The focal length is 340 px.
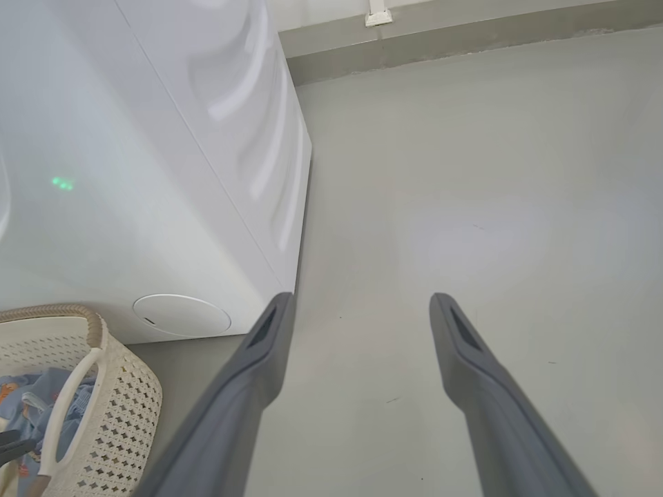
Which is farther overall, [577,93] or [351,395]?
[577,93]

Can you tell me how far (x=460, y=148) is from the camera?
0.60 m

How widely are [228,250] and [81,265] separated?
0.468 ft

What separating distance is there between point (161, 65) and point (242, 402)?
0.25 metres

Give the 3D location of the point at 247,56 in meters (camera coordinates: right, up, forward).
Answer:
(-0.097, 0.224, 0.399)

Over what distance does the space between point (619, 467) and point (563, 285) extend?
7.38 inches

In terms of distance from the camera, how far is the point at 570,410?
11.99 inches

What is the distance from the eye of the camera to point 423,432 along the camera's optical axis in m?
0.33

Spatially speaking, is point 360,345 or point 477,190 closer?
point 360,345

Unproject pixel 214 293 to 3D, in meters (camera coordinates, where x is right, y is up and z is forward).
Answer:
(-0.119, -0.046, 0.357)

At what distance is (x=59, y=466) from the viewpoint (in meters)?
0.27

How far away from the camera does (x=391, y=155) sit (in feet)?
2.08

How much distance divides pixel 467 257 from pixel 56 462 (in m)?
0.46

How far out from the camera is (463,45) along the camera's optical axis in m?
0.82

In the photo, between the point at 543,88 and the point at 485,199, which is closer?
the point at 485,199

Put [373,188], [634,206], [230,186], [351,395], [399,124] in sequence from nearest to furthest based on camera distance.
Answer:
1. [230,186]
2. [351,395]
3. [634,206]
4. [373,188]
5. [399,124]

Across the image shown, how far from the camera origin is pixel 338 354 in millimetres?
403

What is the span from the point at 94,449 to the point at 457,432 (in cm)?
33.0

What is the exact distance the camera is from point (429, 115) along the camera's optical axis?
27.24 inches

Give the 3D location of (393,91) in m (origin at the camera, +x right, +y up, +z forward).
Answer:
(0.146, 0.373, 0.801)

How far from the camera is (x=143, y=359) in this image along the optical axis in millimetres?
464

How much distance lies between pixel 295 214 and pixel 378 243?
13.1 cm

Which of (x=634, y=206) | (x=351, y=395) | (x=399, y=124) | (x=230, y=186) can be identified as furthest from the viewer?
(x=399, y=124)
